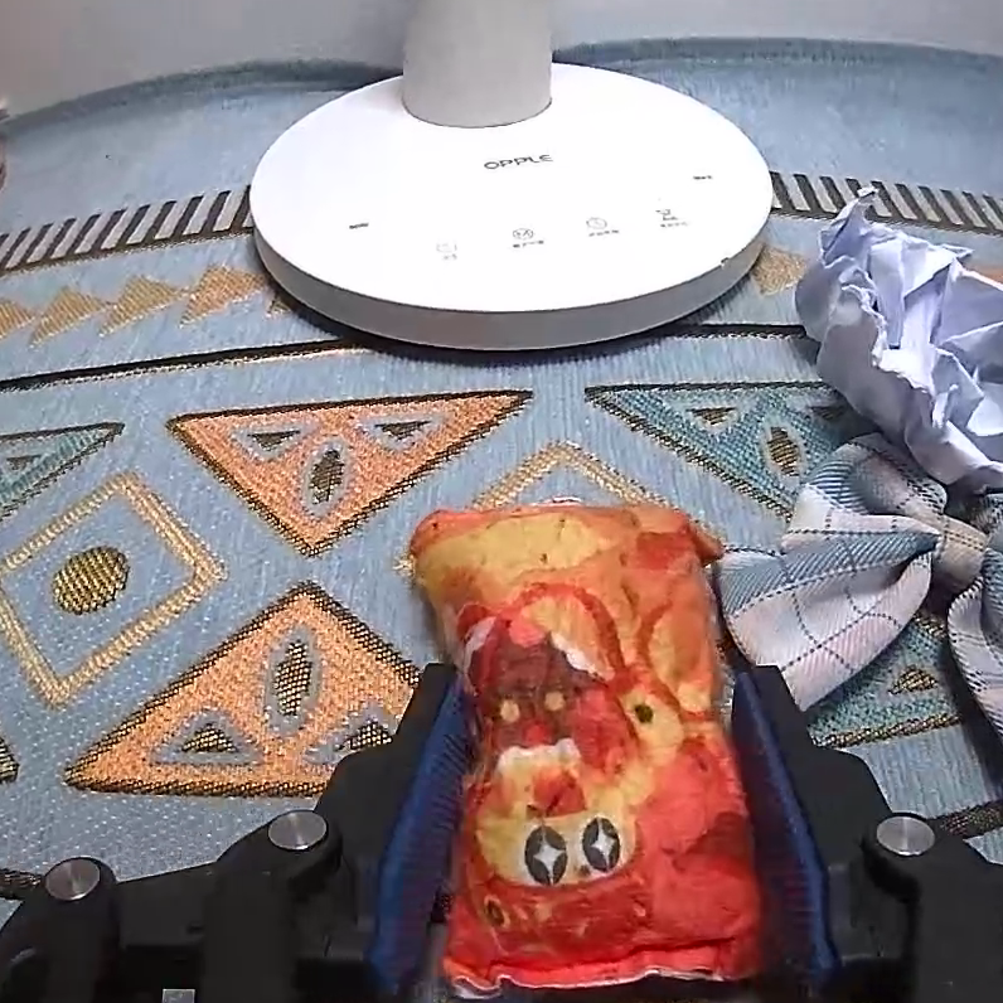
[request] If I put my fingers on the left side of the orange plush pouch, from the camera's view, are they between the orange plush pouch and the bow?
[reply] no
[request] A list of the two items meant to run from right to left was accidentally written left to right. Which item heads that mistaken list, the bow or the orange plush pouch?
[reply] the orange plush pouch
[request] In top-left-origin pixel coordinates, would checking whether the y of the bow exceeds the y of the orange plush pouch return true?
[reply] no
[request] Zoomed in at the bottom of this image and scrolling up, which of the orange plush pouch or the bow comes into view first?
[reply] the orange plush pouch
